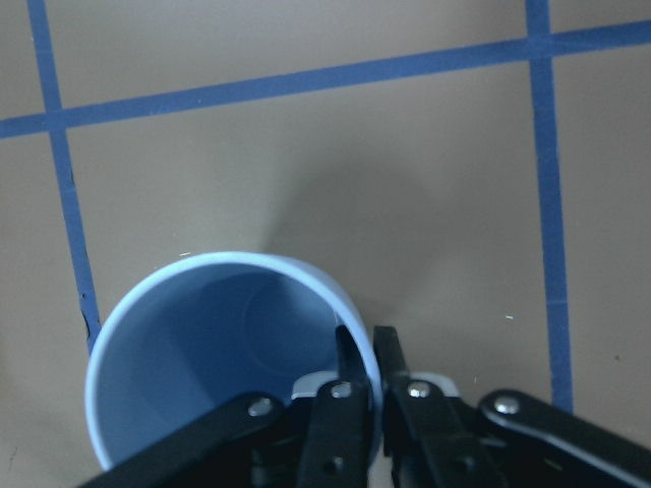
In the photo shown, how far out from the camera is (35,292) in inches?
10.21

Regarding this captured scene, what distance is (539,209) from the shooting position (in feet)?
0.718

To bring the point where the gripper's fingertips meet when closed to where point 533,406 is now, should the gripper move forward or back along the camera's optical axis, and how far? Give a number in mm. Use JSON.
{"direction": "back", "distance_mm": 54}

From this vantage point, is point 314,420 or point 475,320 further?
point 475,320

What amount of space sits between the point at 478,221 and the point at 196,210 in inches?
5.44

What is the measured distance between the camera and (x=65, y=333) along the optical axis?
0.261 meters

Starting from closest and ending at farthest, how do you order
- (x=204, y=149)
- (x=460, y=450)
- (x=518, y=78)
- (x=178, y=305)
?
(x=460, y=450) < (x=178, y=305) < (x=518, y=78) < (x=204, y=149)

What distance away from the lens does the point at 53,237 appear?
0.253 metres

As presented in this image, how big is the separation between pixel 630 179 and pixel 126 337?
21.9 cm

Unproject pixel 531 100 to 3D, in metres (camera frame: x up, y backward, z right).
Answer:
(0.064, -0.213, 0.088)

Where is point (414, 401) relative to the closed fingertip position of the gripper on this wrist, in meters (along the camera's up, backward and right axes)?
(0.001, 0.047, 0.008)

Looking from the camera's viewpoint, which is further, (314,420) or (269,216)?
(269,216)

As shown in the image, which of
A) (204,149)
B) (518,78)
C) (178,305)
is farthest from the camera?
(204,149)

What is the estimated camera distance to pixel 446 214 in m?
0.225

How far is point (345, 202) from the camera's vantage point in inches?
9.06

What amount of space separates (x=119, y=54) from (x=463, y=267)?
198 millimetres

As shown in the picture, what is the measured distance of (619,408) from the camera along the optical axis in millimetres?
228

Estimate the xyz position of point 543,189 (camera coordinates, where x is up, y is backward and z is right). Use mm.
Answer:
(24, -217, 96)

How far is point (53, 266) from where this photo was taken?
256 millimetres

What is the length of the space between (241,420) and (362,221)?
5.50 inches

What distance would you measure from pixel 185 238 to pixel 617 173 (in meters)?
0.207

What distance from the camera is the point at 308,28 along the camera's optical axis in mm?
221

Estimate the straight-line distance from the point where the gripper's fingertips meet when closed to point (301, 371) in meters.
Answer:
0.086

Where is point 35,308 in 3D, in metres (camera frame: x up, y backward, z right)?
(-0.036, -0.261, -0.164)

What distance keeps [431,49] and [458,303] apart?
0.119 metres

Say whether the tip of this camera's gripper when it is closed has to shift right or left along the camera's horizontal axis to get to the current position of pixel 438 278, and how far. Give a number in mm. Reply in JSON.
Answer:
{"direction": "right", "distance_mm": 39}

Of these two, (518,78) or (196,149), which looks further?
(196,149)
